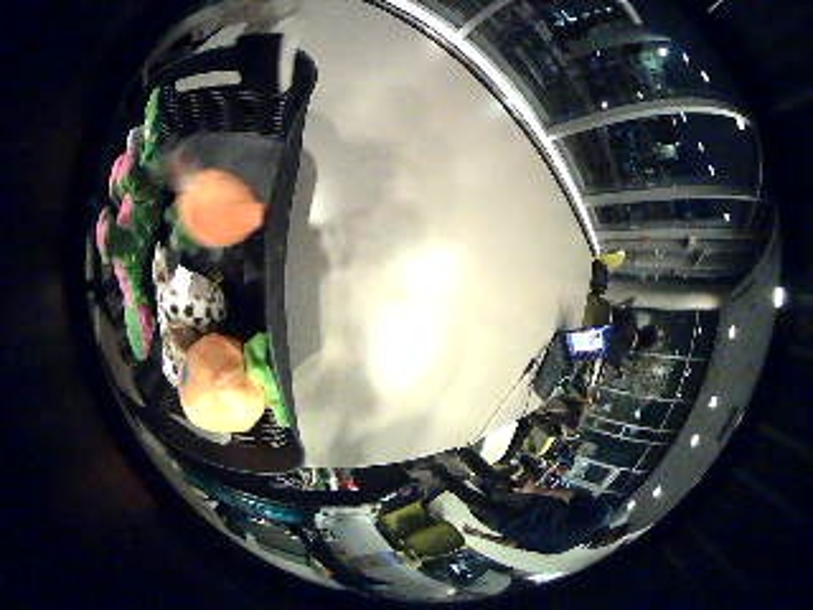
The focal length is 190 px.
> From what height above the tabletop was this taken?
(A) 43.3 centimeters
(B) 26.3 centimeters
B
